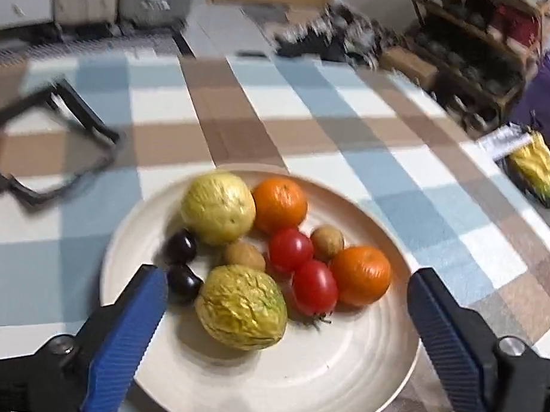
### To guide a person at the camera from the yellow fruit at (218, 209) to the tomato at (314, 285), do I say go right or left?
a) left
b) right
b

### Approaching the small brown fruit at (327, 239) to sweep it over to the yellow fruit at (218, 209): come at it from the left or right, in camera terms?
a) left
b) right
b

